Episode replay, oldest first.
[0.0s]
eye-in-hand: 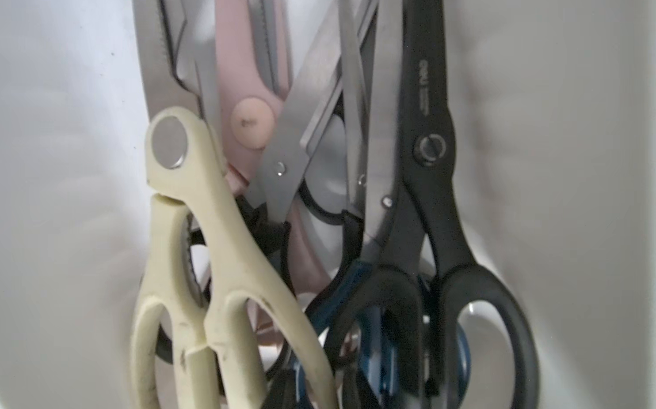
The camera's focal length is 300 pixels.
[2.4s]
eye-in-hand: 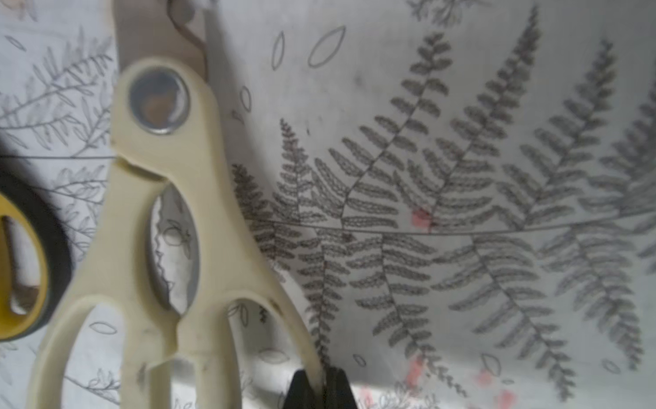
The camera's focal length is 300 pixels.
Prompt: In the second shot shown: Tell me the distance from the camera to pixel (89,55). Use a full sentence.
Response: The camera depth at pixel (89,55) is 9.2 cm.

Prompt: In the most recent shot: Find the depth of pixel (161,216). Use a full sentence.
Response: The distance between the lens and pixel (161,216) is 9.8 cm.

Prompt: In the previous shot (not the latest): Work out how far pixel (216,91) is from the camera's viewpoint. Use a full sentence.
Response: In camera coordinates, pixel (216,91) has a depth of 11.4 cm.

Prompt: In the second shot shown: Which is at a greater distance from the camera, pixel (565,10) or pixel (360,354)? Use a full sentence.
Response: In terms of distance to the camera, between pixel (565,10) and pixel (360,354) the larger belongs to pixel (360,354).

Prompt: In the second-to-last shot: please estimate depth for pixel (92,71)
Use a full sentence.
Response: The camera depth at pixel (92,71) is 11.8 cm.

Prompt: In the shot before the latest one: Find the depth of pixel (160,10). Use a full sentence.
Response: The distance from the camera to pixel (160,10) comes out to 10.0 cm.

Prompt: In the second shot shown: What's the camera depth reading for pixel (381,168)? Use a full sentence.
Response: In camera coordinates, pixel (381,168) has a depth of 8.7 cm.

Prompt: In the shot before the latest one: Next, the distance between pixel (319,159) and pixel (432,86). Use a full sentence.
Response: Going straight from pixel (319,159) to pixel (432,86) covers 4.6 cm.

